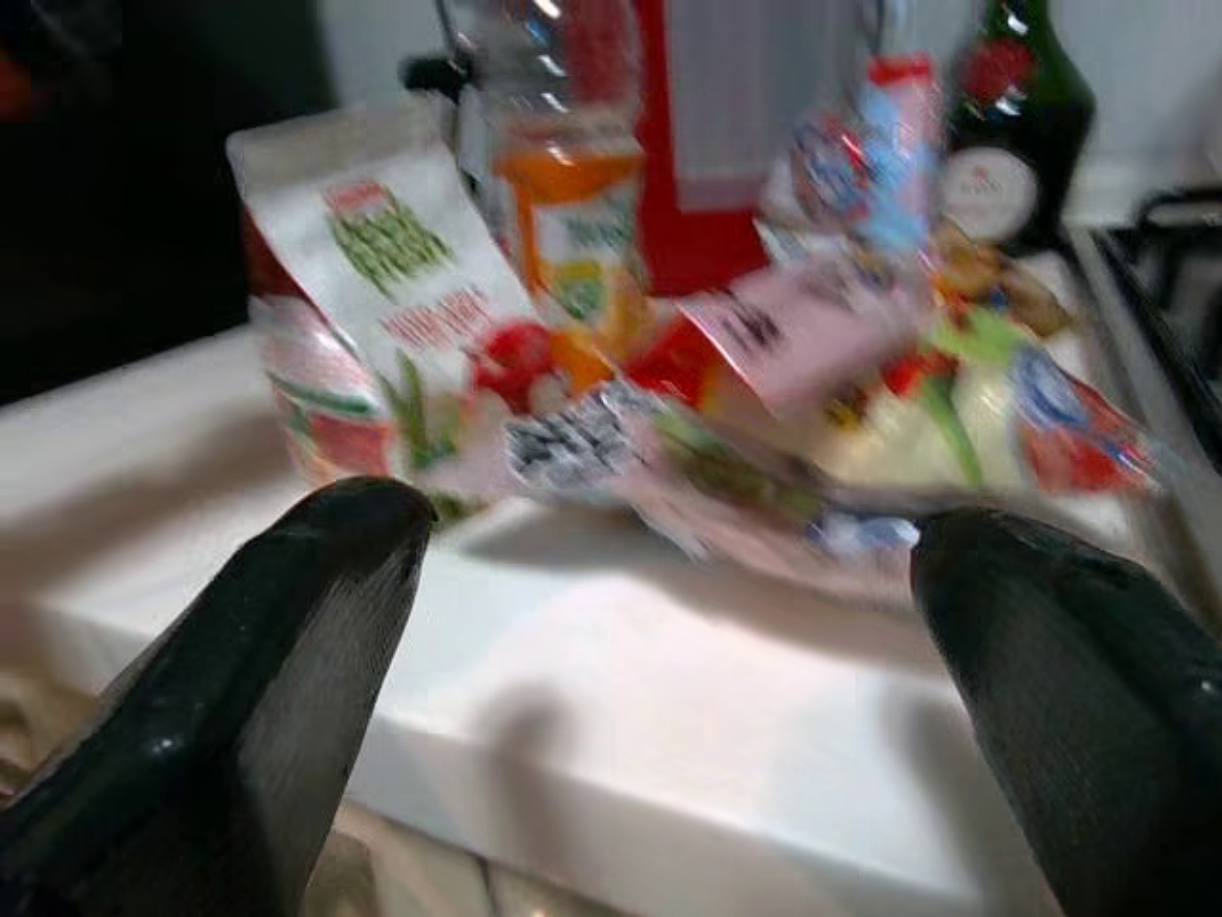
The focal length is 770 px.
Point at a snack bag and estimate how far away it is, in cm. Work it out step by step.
Location: (367, 230)
Opposite edges: (258, 329), (495, 244)
Size in pixels = √((495 - 258)² + (329 - 244)²) = 252 px
Actual size ≈ 7.5 cm
Depth = focal length · actual size / size in pixels = 770 · 7.5 / 252 = 22.9 cm
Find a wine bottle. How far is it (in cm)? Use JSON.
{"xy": [1020, 115], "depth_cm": 43.1}
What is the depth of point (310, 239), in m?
0.210
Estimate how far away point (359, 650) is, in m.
0.082
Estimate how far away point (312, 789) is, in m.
0.073
